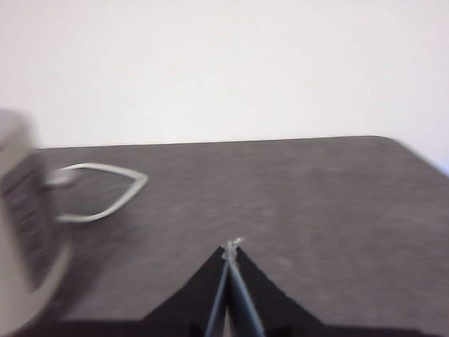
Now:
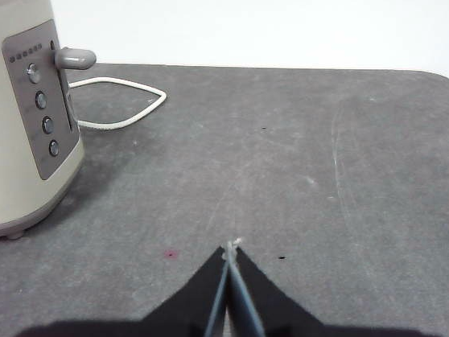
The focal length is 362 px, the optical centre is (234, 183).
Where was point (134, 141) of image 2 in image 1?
[117, 231]
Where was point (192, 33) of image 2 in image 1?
[166, 115]
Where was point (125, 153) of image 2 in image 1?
[109, 245]
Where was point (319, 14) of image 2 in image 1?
[280, 94]
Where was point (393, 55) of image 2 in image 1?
[349, 125]
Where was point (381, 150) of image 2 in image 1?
[345, 224]
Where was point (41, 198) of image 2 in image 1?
[31, 311]
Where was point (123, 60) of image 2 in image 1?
[101, 142]
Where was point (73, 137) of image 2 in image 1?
[60, 244]
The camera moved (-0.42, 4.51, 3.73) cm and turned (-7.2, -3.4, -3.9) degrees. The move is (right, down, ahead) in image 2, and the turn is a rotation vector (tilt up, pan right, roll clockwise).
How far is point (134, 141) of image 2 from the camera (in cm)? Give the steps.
In image 1: (117, 231)
Lens distortion: small
Without the rotation = (117, 231) rotated by (7.2, 3.4, 3.9) degrees = (140, 178)
Disparity in y = 178 − 141 = 37 px
Pixels from centre = 178 − 183 = -5 px
Depth = (focal length × move down − pixels from centre × move ahead) ÷ disparity = (362 × 4.51 − (-5) × 3.73) ÷ 37 = (1632.62 − (-18.65)) ÷ 37 = 1651.27 ÷ 37 = 44.6 cm
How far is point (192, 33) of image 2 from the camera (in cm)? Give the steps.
In image 1: (166, 115)
Lens distortion: small
Without the rotation = (166, 115) rotated by (7.2, 3.4, 3.9) degrees = (193, 63)
Disparity in y = 63 − 33 = 30 px
Pixels from centre = 63 − 183 = -120 px
Depth = (focal length × move down − pixels from centre × move ahead) ÷ disparity = (362 × 4.51 − (-120) × 3.73) ÷ 30 = (1632.62 − (-447.6)) ÷ 30 = 2080.22 ÷ 30 = 69.3 cm
